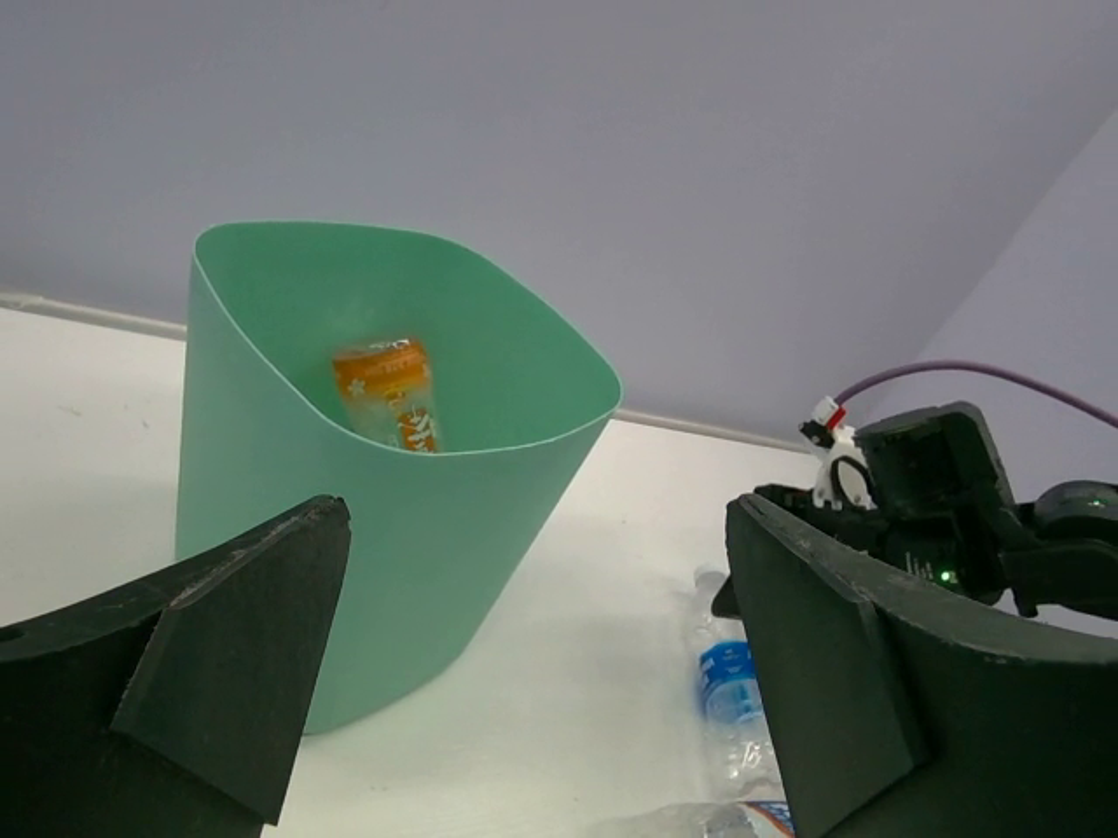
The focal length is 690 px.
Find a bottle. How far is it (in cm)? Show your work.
Position in the image: (381, 376)
Opposite edges: (345, 403), (431, 392)
Size in pixels = sqrt((431 - 345)**2 + (403 - 392)**2) = 87 px
True size ~ 5.7 cm
Distance from the camera = focal length * true size / size in pixels = 690 * 5.7 / 87 = 45.2 cm
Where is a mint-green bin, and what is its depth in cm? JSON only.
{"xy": [448, 522], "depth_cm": 32.9}
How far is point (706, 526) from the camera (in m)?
0.800
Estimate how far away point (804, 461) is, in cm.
104.2
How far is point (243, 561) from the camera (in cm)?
10.3
